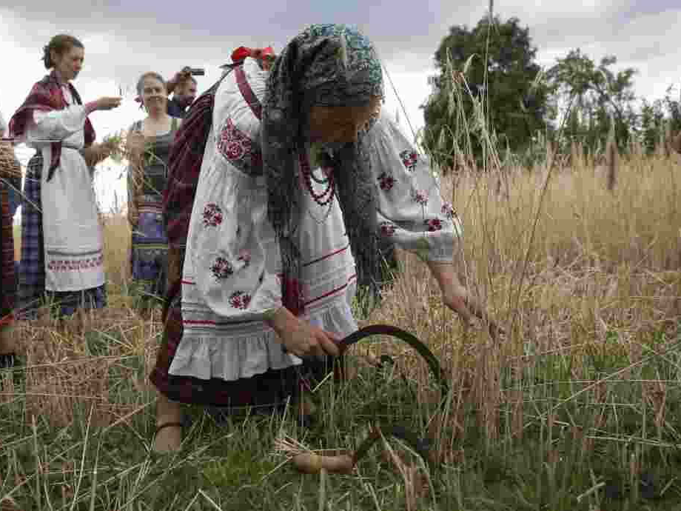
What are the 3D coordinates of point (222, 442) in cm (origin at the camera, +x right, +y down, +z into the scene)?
(-32, 50, 161)

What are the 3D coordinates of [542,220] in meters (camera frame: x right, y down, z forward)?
(1.43, -0.25, 4.24)

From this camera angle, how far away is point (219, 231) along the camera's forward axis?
141cm

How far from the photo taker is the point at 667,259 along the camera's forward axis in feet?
12.0

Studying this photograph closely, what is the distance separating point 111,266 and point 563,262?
3809 mm

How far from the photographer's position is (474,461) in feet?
4.28

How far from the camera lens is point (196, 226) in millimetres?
1452

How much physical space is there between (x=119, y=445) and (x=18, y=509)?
389mm

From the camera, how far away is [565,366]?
5.70 ft

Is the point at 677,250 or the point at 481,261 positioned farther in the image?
the point at 677,250

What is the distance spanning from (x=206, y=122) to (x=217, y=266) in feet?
1.48

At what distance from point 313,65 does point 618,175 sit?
3.56 m

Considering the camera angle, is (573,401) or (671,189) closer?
(573,401)

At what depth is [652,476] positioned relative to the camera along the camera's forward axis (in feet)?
4.01

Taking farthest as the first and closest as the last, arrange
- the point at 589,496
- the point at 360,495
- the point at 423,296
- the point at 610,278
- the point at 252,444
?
the point at 610,278 > the point at 423,296 > the point at 252,444 > the point at 360,495 > the point at 589,496

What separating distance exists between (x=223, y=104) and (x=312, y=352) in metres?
0.66

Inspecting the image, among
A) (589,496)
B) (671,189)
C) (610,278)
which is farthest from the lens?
(671,189)

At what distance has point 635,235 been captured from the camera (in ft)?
11.5

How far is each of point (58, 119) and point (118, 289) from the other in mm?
1812

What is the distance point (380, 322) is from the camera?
91.9 inches

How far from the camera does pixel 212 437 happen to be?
5.38 ft

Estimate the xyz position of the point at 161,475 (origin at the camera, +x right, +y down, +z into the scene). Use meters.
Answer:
(-0.42, 0.51, 1.39)
